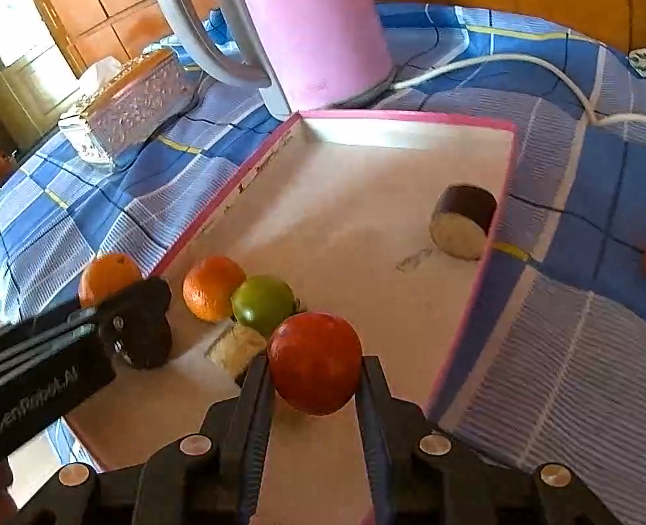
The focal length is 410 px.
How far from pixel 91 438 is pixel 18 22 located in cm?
439.7

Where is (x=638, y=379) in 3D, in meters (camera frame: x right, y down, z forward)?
(0.154, 0.057, 0.148)

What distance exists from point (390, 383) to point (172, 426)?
0.121 metres

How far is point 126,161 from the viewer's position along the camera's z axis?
467 millimetres

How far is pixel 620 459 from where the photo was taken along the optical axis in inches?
5.03

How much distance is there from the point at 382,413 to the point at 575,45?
0.423 m

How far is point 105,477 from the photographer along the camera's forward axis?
0.068m

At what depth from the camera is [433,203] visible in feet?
0.828

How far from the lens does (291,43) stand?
31.2cm

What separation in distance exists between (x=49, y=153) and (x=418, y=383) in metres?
0.837

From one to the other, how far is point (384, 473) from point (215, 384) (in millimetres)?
159

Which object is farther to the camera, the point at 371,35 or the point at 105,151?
the point at 105,151

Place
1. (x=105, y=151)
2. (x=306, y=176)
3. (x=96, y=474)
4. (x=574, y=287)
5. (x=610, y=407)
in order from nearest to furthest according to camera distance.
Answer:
(x=96, y=474)
(x=610, y=407)
(x=574, y=287)
(x=306, y=176)
(x=105, y=151)

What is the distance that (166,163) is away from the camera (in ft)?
1.418

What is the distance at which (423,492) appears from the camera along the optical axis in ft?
0.223

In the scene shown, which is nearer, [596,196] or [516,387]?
[516,387]

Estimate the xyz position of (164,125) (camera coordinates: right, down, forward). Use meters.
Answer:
(-0.215, -0.186, 0.499)

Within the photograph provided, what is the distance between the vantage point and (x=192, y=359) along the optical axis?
0.745ft

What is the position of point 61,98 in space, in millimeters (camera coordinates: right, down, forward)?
(-2656, -1667, 3255)

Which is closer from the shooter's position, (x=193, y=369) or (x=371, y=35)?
(x=193, y=369)

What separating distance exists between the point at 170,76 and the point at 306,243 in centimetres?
37.8

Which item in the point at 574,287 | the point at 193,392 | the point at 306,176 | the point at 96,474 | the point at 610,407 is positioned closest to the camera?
the point at 96,474

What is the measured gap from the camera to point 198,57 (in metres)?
0.293
